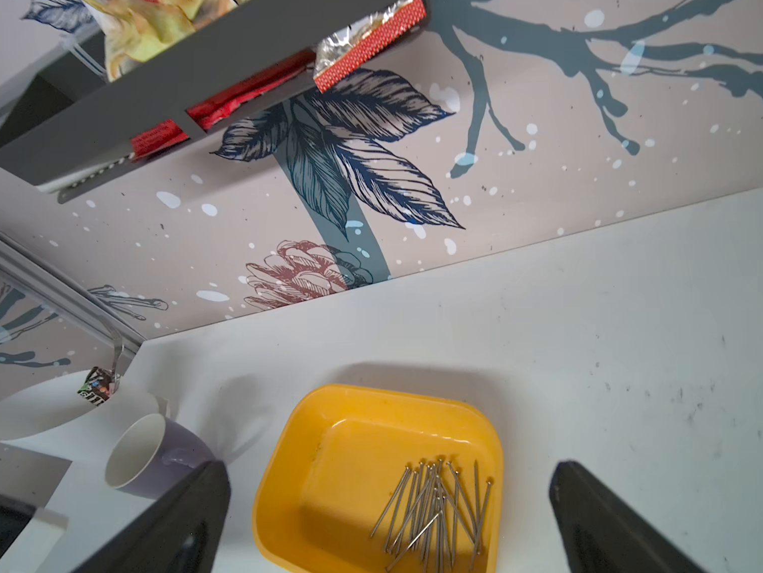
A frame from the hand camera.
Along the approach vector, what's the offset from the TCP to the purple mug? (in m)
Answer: 0.20 m
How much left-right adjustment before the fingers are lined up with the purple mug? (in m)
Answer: left: 0.27 m
